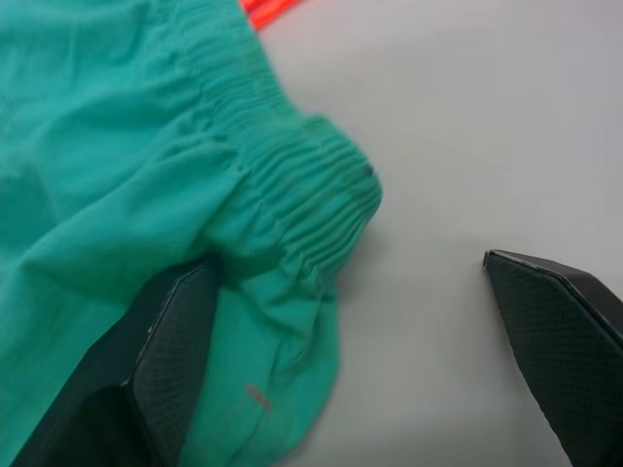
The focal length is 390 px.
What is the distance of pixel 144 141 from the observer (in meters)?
0.097

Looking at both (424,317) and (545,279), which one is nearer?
(545,279)

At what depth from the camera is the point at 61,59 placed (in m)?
0.114

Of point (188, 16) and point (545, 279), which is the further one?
point (188, 16)

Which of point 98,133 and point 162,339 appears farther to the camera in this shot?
point 98,133

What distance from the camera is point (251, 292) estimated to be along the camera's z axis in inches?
3.46

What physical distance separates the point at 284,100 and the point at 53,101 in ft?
0.229

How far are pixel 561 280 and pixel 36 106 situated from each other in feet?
0.468

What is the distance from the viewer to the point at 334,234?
90 mm

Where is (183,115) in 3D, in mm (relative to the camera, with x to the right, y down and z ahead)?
(-32, -30, 96)

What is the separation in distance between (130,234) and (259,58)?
57 millimetres

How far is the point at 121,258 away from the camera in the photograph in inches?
3.19

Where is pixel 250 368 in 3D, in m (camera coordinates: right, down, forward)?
(-0.014, 0.031, 0.086)

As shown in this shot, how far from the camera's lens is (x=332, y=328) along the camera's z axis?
0.339 feet

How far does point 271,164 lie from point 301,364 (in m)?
0.048

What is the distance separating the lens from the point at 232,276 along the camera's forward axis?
89mm

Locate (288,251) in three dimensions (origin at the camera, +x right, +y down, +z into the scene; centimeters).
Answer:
(-0.5, 0.4, 8.7)

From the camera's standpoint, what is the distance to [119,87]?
0.340 ft

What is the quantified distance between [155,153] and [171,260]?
0.089ft

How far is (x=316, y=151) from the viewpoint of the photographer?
90mm
